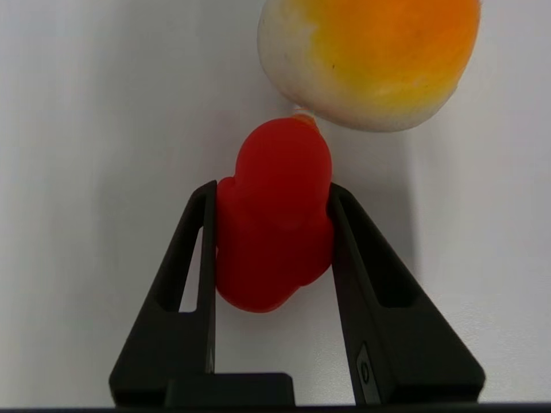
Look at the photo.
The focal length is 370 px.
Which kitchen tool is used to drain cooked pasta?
A colander
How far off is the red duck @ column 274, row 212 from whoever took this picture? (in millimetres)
About 94 millimeters.
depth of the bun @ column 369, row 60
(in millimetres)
About 98 millimeters.
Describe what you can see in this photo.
A black two-fingered gripper is closed around a small, rounded red object above a pale surface. A rounded object coloured orange, yellow and cream sits just beyond it, partly cut off by the top of the photo.
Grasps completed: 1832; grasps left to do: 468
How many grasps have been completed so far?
1832 grasps
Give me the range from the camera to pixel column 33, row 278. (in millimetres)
About 131 millimeters.
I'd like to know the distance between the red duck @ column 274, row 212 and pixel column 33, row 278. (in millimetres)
About 101 millimeters.
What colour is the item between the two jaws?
Bright red
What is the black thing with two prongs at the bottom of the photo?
It is a gripper.
